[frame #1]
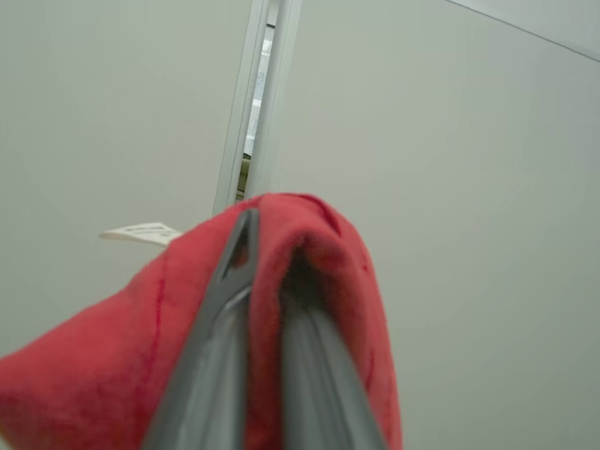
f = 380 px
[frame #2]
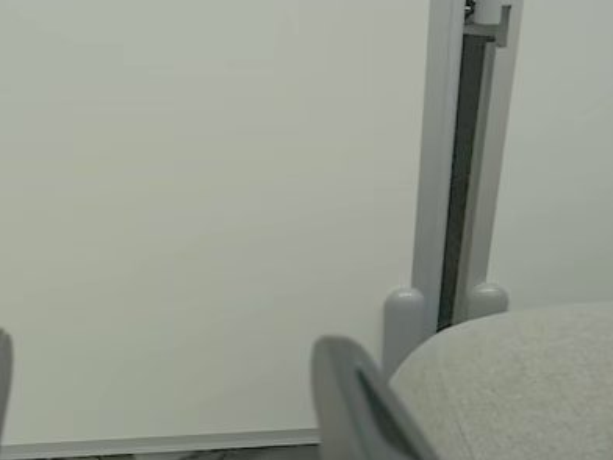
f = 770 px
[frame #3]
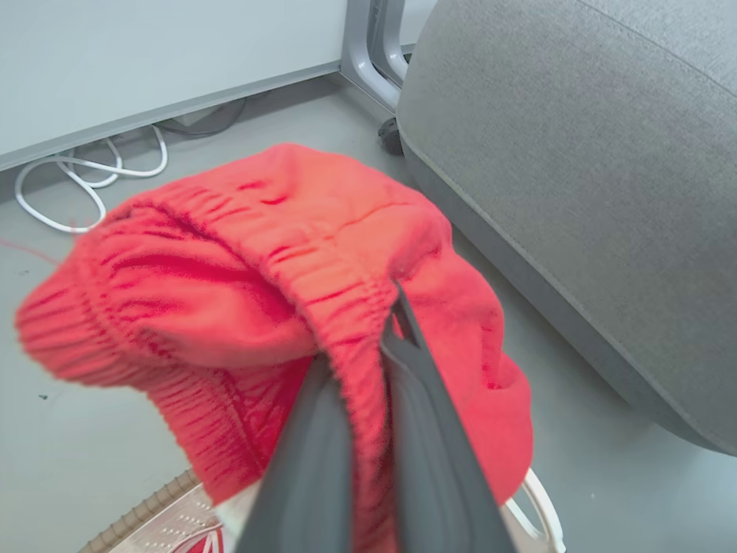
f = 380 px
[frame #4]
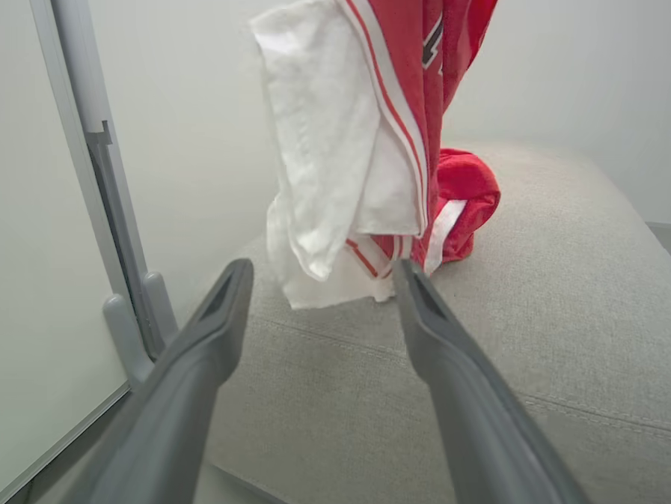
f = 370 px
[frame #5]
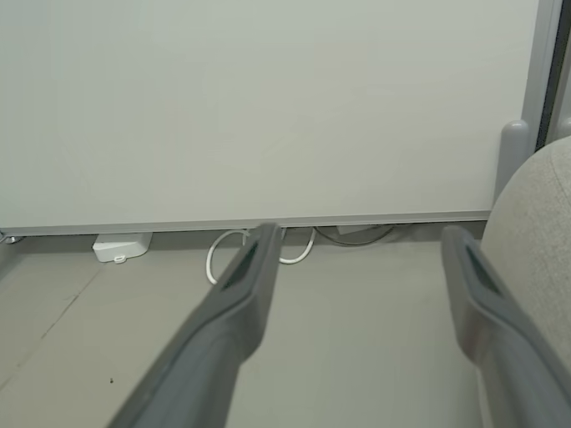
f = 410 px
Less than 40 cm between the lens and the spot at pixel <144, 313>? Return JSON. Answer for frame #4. {"answer": false}
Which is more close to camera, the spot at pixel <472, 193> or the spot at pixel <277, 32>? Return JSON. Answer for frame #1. {"answer": "spot at pixel <277, 32>"}
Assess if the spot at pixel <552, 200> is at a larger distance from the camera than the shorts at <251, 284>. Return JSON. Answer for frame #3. {"answer": true}
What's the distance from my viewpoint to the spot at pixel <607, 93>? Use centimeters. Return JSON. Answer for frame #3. {"answer_cm": 28.7}
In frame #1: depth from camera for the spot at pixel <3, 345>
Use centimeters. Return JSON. {"answer_cm": 45.4}
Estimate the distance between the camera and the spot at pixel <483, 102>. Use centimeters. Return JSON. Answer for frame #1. {"answer_cm": 71.8}
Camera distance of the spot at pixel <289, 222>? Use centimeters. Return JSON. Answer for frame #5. {"answer_cm": 73.8}
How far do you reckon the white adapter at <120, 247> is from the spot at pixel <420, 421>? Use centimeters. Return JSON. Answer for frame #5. {"answer_cm": 63.3}
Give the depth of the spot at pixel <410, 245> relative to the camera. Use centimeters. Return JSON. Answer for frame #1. {"answer_cm": 68.3}
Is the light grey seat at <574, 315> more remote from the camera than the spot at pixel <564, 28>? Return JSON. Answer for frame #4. {"answer": false}
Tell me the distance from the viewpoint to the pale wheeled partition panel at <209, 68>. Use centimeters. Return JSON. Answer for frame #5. {"answer_cm": 60.5}
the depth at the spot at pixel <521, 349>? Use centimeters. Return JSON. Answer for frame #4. {"answer_cm": 29.3}
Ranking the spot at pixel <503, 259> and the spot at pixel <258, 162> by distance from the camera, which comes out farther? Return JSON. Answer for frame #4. {"answer": "spot at pixel <258, 162>"}
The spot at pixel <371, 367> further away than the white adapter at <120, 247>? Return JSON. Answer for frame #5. {"answer": false}
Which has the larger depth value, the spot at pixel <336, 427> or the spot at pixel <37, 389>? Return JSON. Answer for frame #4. {"answer": "spot at pixel <37, 389>"}
